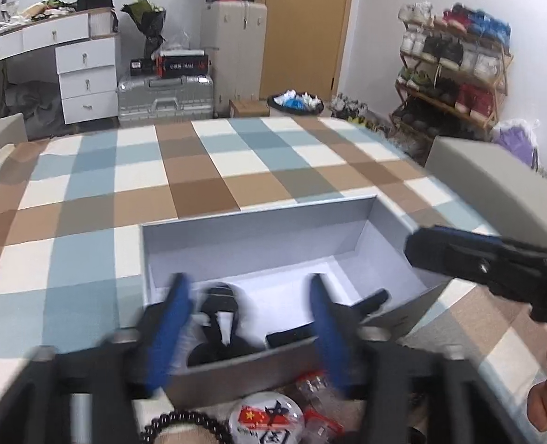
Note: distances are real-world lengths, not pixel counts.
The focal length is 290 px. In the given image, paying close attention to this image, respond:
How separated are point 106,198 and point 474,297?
402 millimetres

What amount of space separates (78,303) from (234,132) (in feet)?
1.163

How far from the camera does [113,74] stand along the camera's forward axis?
1.195 m

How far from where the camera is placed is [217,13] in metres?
1.193

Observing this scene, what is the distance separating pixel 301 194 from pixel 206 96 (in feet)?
3.779

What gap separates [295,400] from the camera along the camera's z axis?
149mm

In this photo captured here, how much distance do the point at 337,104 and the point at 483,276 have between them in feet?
7.245

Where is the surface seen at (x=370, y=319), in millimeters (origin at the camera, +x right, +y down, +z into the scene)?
(48, 48, 132)

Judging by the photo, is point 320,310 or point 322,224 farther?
point 322,224

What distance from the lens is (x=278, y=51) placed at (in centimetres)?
189.4

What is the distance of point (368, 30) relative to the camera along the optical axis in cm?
182.4

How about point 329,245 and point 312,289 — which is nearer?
point 312,289

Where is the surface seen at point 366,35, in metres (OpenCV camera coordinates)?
(0.777, -1.470, 1.855)

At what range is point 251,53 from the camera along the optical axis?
4.537 ft

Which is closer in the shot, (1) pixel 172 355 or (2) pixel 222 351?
(1) pixel 172 355

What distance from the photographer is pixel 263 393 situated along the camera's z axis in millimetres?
146

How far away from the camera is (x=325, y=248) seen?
23.8cm

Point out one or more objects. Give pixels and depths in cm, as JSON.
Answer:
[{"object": "red flag", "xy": [265, 425], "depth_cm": 13.1}, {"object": "white desk", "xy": [61, 50], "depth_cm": 95.8}, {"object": "shoe rack", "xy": [453, 69], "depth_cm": 106.5}, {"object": "shallow grey box", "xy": [261, 236], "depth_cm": 20.1}]
